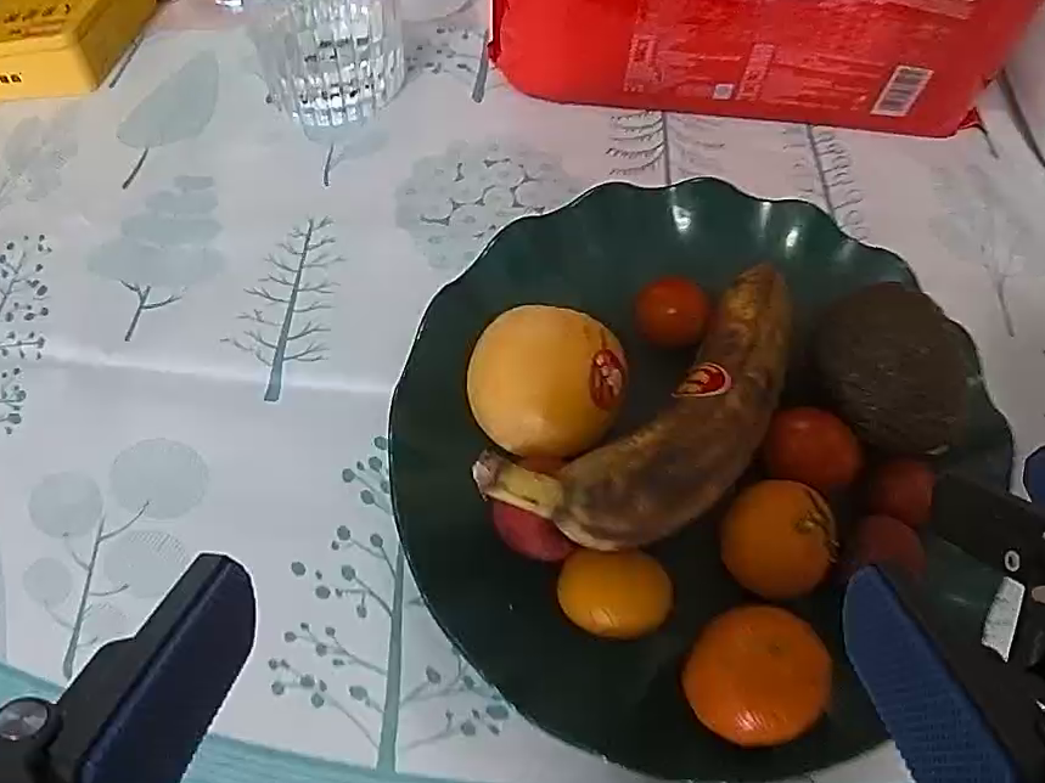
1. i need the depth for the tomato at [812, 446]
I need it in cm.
24.8 cm
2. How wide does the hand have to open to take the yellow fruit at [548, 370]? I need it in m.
0.052 m
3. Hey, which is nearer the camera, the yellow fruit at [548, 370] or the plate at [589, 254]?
The yellow fruit
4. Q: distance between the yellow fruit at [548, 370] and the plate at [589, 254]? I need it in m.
0.085 m
